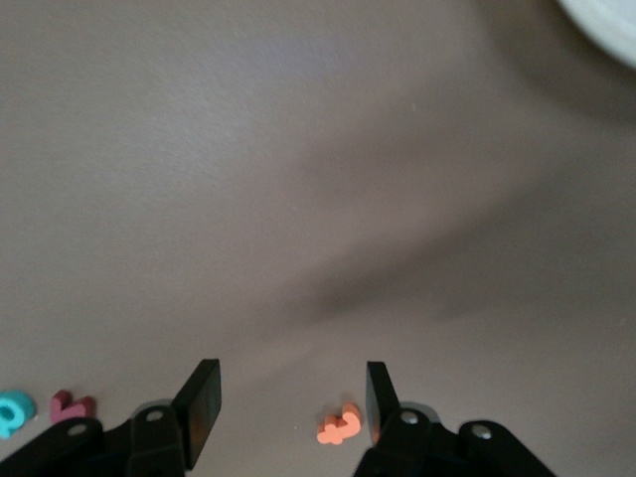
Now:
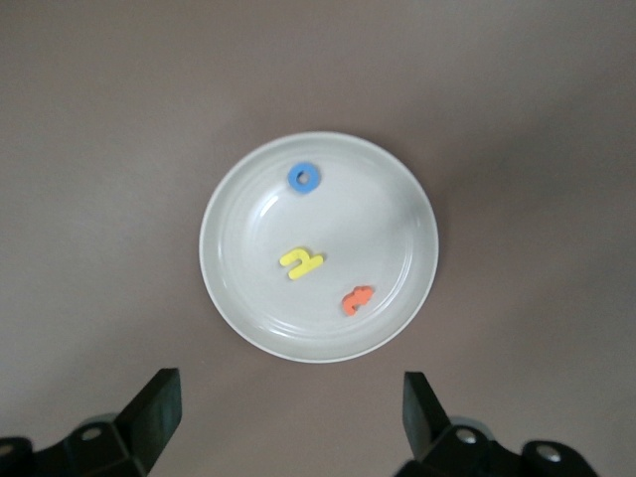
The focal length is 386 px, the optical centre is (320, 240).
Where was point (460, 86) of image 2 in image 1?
out of view
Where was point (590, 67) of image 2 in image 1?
out of view
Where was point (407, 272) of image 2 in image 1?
out of view
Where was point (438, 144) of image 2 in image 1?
out of view
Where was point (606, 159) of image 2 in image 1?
out of view
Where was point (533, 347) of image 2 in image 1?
out of view
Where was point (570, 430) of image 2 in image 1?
out of view
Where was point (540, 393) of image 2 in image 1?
out of view
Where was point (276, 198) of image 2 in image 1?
out of view
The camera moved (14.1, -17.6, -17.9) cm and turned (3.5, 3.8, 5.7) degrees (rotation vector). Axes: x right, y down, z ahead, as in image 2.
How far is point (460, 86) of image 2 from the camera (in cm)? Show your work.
Same point in image 1: out of view, so can't triangulate
Depth ≈ 31.5 cm
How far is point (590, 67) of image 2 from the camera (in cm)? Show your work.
Same point in image 1: out of view, so can't triangulate
Depth ≈ 31.2 cm
